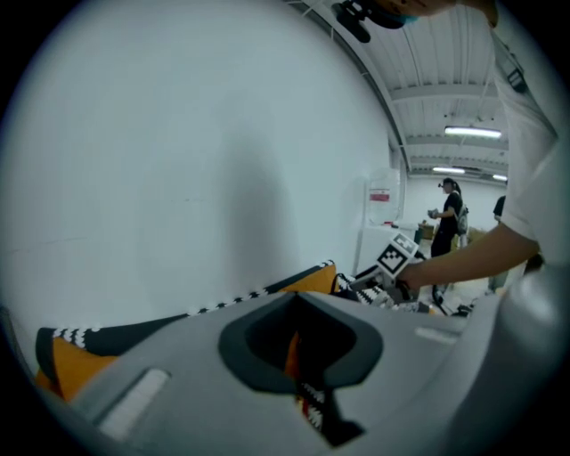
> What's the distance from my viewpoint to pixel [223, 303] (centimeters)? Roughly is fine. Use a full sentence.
The z-distance from the camera to pixel [223, 303] is 45 cm.
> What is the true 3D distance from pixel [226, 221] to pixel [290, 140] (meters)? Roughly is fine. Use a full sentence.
Pixel [290, 140] lies at a distance from pixel [226, 221] of about 0.44 m.
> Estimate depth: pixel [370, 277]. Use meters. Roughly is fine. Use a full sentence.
Pixel [370, 277] is at a depth of 0.32 m.
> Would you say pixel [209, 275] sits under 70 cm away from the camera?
Yes
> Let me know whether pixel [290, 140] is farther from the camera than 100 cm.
No
